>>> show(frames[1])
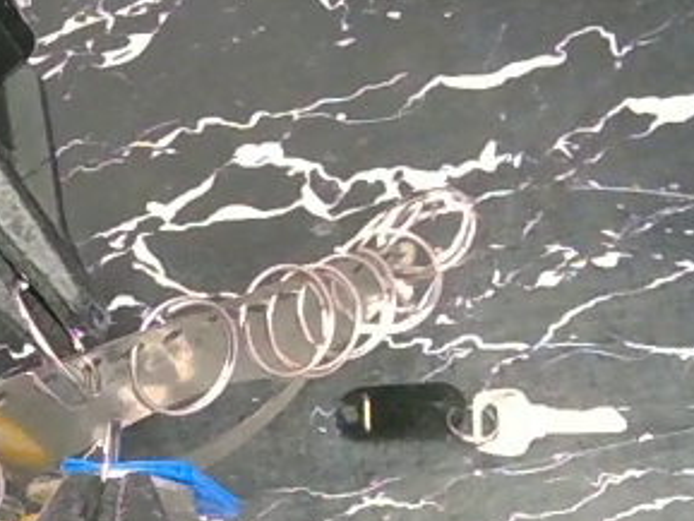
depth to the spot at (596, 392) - 39.7 centimetres
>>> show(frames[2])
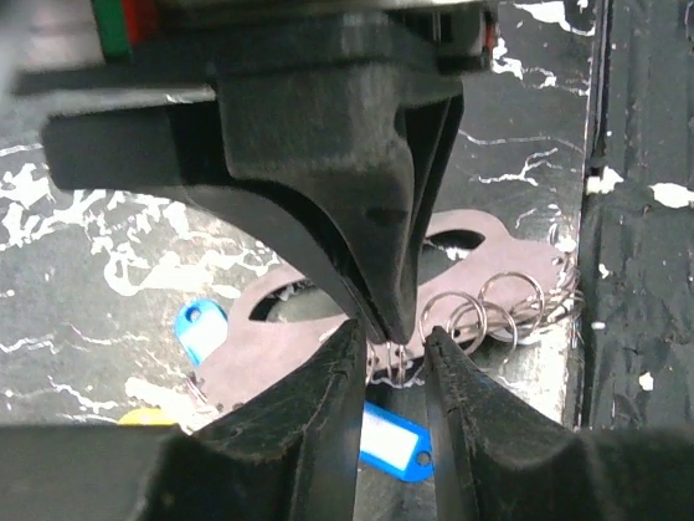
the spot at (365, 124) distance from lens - 6.4 centimetres
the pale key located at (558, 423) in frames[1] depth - 39.3 centimetres
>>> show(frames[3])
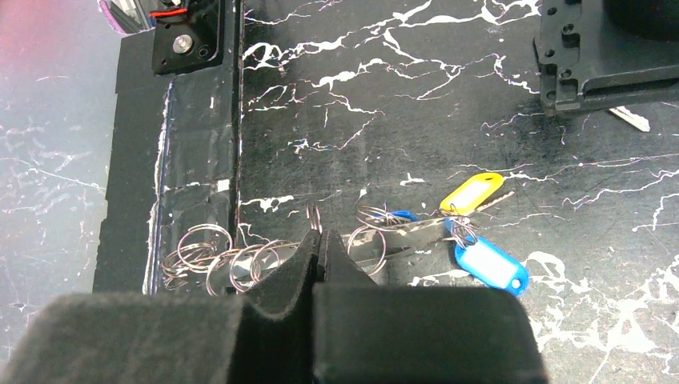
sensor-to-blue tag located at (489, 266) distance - 20.5 centimetres
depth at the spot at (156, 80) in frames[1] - 47.8 centimetres
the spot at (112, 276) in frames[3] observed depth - 27.7 centimetres
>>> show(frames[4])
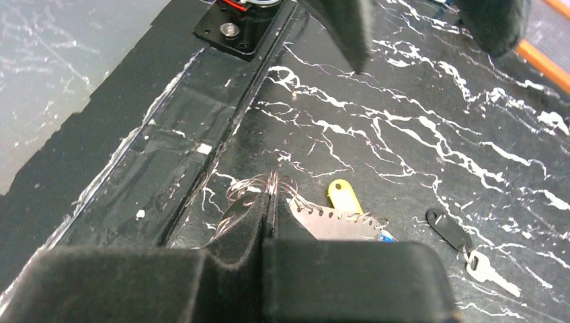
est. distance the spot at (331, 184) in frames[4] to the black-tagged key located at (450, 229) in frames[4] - 12.0 centimetres
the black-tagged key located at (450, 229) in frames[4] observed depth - 26.9 centimetres
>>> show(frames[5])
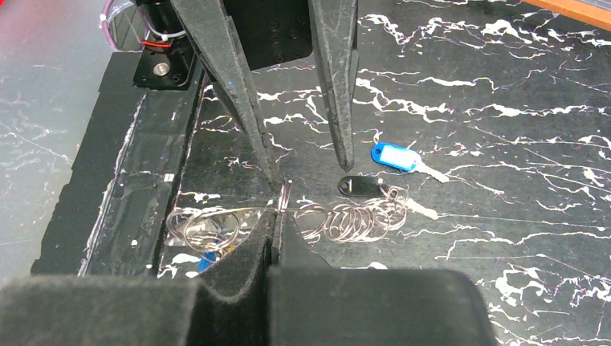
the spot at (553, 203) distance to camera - 34.1 centimetres
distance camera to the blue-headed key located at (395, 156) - 35.9 centimetres
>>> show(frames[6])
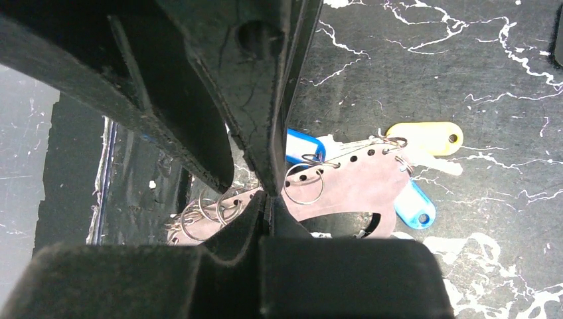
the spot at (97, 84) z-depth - 6.4 centimetres
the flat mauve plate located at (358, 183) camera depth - 17.9 centimetres
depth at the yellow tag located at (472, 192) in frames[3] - 22.0 centimetres
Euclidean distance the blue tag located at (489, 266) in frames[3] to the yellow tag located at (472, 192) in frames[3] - 4.7 centimetres
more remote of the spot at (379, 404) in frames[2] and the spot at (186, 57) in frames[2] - The spot at (379, 404) in frames[2]
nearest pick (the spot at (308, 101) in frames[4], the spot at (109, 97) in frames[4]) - The spot at (109, 97) in frames[4]
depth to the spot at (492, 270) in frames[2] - 23.2 centimetres
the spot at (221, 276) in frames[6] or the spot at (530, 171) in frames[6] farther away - The spot at (530, 171) in frames[6]
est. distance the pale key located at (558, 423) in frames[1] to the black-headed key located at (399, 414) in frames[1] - 5.7 centimetres
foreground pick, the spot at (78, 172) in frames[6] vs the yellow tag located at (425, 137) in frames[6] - The yellow tag located at (425, 137) in frames[6]
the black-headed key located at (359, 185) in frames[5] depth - 35.3 centimetres
